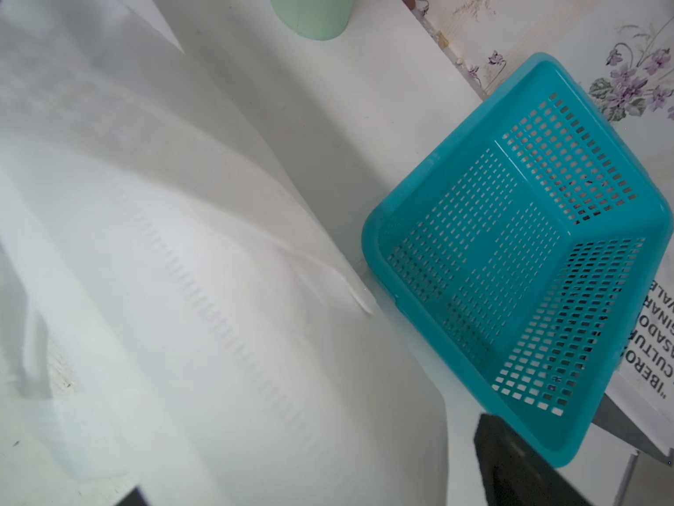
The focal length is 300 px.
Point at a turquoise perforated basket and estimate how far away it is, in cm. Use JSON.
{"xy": [519, 256], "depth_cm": 41.5}
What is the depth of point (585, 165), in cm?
39.5
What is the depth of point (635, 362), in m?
0.334
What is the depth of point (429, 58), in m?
0.436
